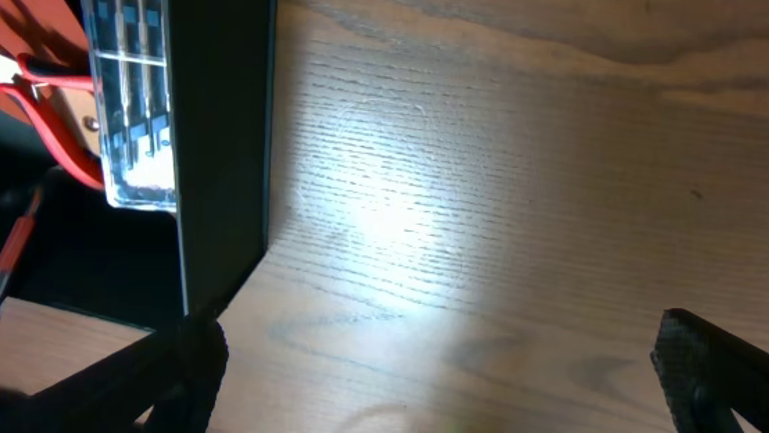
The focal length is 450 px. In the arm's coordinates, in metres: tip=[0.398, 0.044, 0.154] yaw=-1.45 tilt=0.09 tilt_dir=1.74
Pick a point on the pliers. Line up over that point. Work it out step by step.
Pliers: pixel (25, 72)
Spot straight below the gripper: (466, 117)
Gap right in the image ≈ -0.224 m
Gap up in the image ≈ 0.025 m
Image right, in the arm's axes = (cos(yaw), sin(yaw)) = (cos(-1.45), sin(-1.45)) = (0.121, -0.993)
Image up, in the arm's axes = (-sin(yaw), cos(yaw)) = (0.993, 0.121)
Move = gap right × image right + gap up × image up = -0.224 × (0.121, -0.993) + 0.025 × (0.993, 0.121) = (-0.002, 0.225) m
Goal = tip + move = (0.398, 0.044) + (-0.002, 0.225) = (0.396, 0.269) m
Length of the move = √((-0.002)² + 0.225²) = 0.225 m
Already lined up (within 0.02 m)? 0.225 ≥ 0.02, so no
